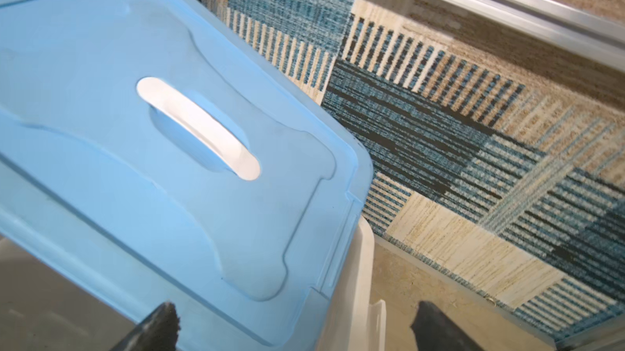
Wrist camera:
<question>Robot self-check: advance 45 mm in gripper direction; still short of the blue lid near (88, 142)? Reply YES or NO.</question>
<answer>YES</answer>
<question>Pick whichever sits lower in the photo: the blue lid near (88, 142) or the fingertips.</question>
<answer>the fingertips</answer>
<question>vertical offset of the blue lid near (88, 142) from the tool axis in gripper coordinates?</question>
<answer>up: 25 mm</answer>
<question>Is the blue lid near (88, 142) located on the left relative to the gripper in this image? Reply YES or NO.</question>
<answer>YES</answer>
